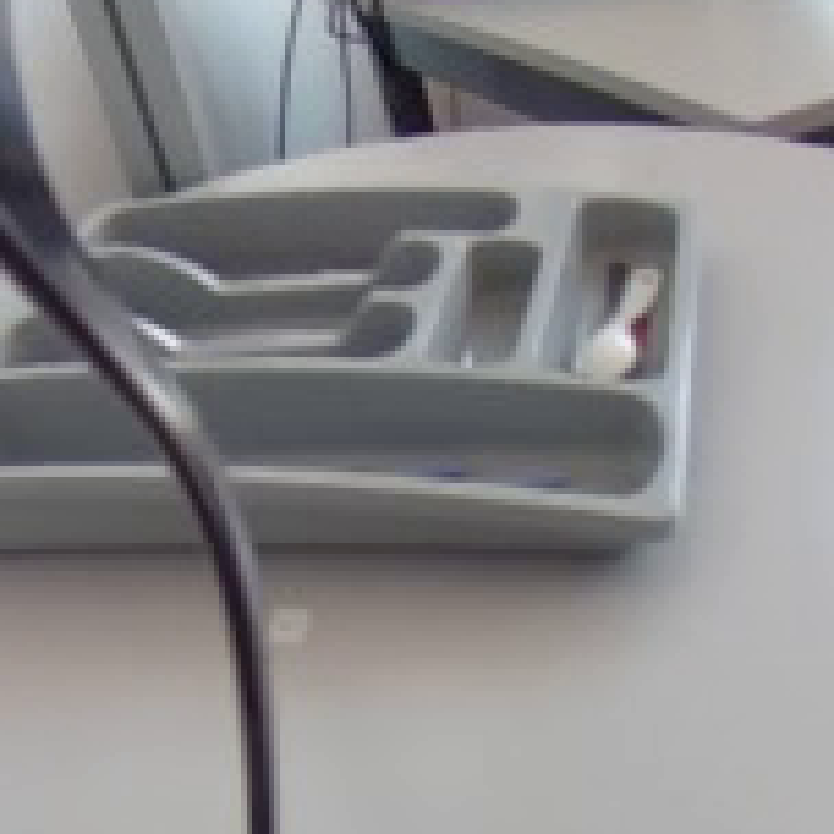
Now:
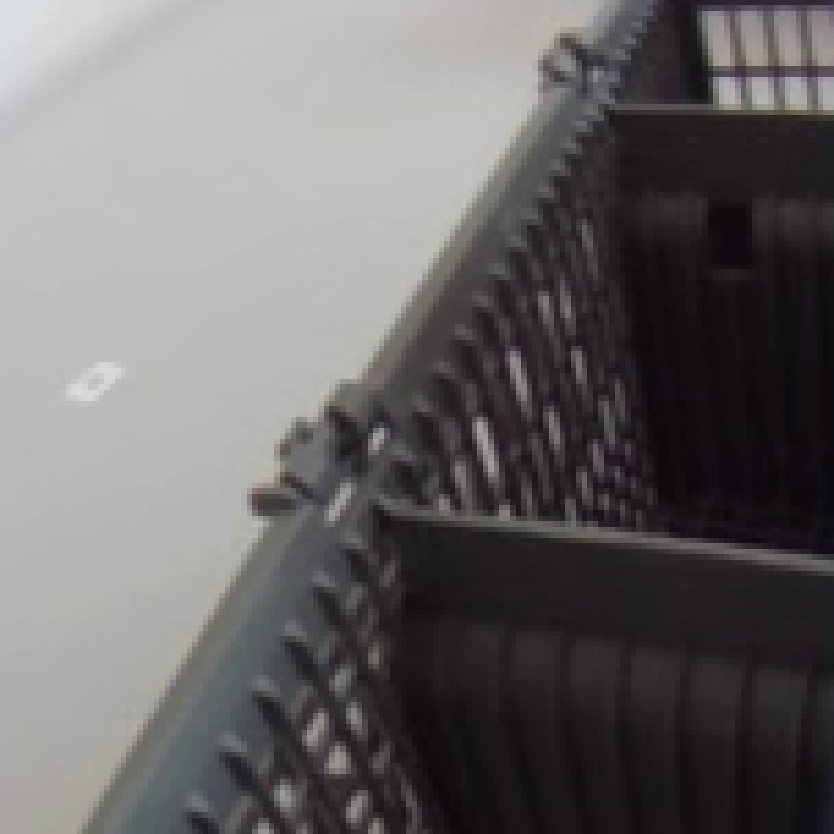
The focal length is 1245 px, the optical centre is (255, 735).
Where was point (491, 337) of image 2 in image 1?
out of view
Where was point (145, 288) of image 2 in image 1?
out of view
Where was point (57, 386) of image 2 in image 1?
out of view
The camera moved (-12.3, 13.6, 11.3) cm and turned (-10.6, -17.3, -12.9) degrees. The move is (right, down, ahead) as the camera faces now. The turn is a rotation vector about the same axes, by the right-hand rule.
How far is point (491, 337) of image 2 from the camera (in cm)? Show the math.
Match in image 1: out of view, so can't triangulate
Depth ≈ 15.9 cm
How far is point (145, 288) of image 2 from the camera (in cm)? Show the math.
Match in image 1: out of view, so can't triangulate
Depth ≈ 42.2 cm
